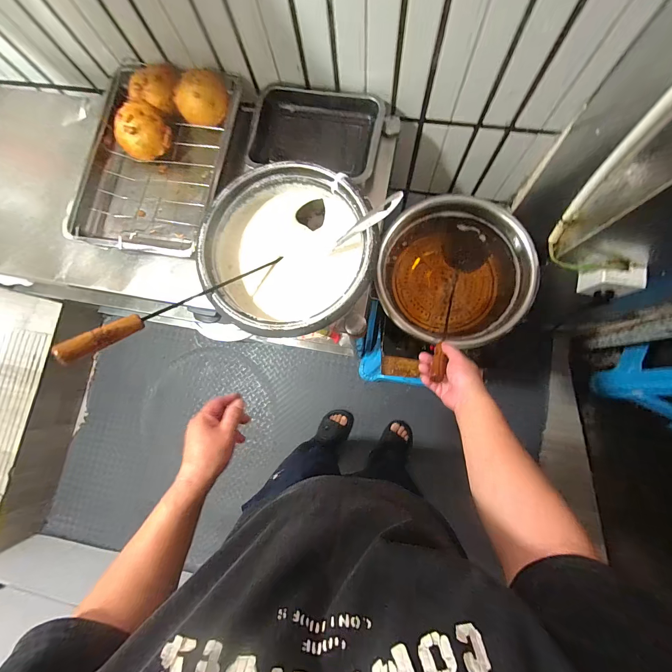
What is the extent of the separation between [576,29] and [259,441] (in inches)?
55.43

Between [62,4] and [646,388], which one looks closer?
[62,4]

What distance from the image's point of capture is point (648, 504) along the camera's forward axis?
1.18m

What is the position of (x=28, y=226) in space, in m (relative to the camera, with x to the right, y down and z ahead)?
(-0.628, -0.223, 0.650)

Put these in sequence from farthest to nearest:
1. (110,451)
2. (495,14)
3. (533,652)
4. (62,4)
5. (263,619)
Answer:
(110,451) > (62,4) > (495,14) > (263,619) > (533,652)

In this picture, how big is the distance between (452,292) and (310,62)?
54.7cm

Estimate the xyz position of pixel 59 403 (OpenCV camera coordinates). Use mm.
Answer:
(-1109, 269, 1273)

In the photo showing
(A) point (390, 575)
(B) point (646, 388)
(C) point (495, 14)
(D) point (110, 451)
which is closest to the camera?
(A) point (390, 575)

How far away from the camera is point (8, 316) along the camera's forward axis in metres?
1.21

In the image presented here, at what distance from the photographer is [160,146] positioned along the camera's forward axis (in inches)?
24.97

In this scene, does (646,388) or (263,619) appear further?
(646,388)

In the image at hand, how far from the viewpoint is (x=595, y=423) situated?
4.205ft

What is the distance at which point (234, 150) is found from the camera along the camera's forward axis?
2.034 ft

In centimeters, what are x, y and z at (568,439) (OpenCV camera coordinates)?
(87.6, 39.0, 119.6)

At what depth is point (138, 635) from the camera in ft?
0.72

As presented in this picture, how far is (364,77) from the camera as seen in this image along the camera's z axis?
597mm

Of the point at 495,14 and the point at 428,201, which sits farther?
the point at 428,201

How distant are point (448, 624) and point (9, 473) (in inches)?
61.97

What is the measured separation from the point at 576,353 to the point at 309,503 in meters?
1.35

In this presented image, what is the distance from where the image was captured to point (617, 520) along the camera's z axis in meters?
1.25

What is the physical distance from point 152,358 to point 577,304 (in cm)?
168.0

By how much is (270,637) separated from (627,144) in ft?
2.40

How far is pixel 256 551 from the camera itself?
27.8cm
